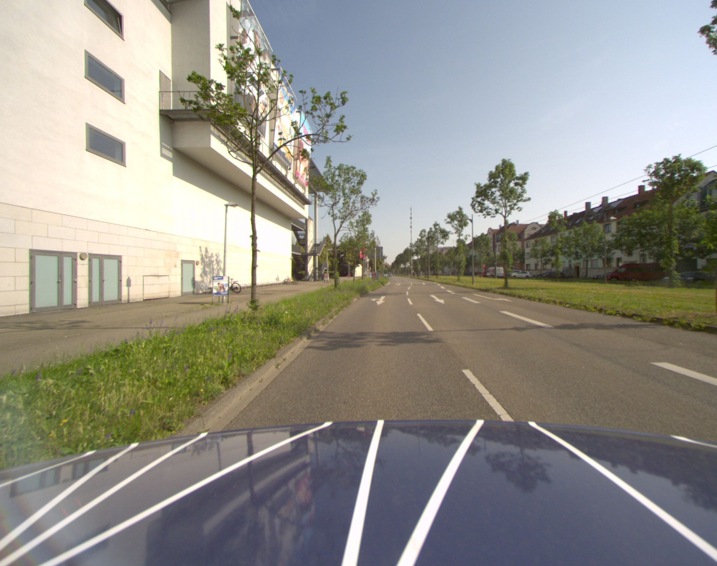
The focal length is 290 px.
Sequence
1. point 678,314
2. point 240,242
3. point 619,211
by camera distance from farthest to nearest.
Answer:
point 619,211 > point 240,242 > point 678,314

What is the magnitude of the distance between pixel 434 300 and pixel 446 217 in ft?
61.4

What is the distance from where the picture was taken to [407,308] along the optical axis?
13207mm

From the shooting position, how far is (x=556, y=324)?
8.22 meters

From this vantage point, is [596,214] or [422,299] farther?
[596,214]

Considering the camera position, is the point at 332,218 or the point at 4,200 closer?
the point at 4,200

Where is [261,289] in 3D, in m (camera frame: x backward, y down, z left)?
(-25.66, 0.54, 8.02)

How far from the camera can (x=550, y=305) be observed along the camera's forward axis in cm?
1185

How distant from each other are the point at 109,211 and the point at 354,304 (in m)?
11.5

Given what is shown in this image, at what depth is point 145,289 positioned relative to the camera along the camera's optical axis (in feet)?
51.4

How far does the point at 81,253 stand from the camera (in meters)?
12.5

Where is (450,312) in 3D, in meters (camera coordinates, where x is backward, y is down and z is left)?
(-11.35, 1.15, -3.70)

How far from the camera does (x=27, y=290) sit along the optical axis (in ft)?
35.4

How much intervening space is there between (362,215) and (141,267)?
1354 cm

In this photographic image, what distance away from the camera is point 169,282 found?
1729 cm

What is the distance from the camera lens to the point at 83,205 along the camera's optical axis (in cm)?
1254

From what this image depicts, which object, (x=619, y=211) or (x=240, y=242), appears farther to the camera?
(x=619, y=211)

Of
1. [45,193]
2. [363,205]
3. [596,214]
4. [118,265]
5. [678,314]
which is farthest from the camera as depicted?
[596,214]

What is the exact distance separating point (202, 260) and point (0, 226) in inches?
401

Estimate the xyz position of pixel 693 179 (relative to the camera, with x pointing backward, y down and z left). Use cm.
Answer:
(-1705, -666, -2170)

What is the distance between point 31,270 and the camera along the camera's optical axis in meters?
10.9

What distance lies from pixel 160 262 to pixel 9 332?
8.69 metres

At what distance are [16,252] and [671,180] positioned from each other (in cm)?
3235
